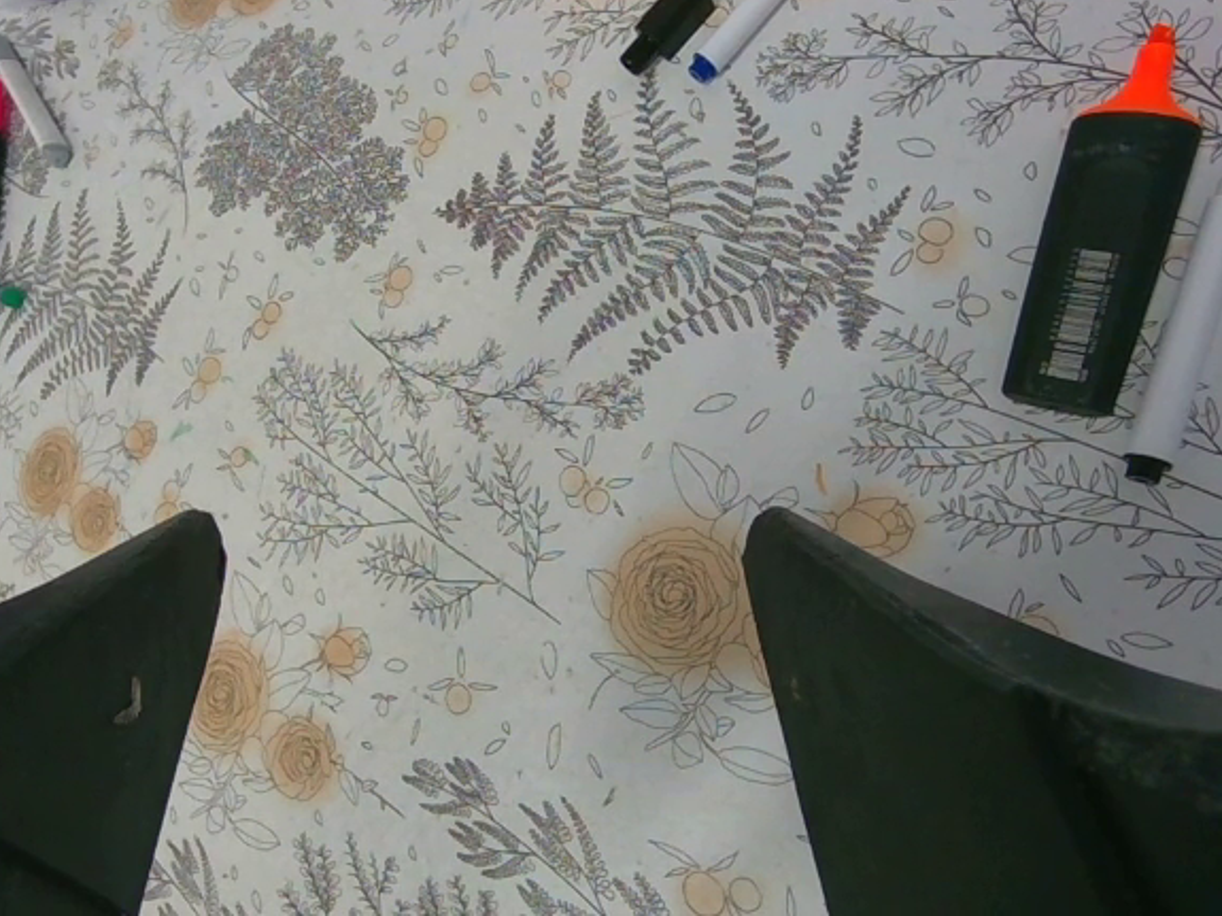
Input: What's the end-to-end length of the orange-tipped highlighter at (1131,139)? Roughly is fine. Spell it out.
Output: One hundred two millimetres.
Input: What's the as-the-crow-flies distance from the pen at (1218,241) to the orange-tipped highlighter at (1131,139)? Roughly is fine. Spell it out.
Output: Thirty-two millimetres.
